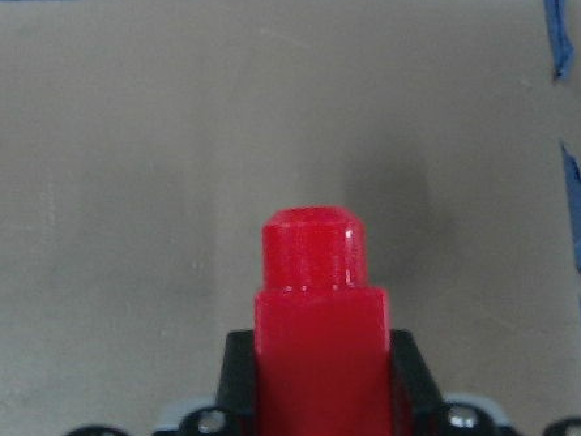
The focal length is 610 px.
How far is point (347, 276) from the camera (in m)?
0.148
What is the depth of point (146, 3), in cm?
22.5
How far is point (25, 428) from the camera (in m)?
0.203
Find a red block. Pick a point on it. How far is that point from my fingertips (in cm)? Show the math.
Where the fingertips would meet: at (318, 368), depth ≈ 16.0 cm
Red block: at (321, 327), depth ≈ 14.1 cm
Forward = object depth - fingertip depth = 14.1 - 16.0 = -1.9 cm
Right of the fingertips ≈ -0.1 cm
Down from the fingertips ≈ -1.7 cm
Straight-line distance = √(forward² + right² + down²) = √((-1.9)² + (-0.1)² + (-1.7)²) = 2.6 cm
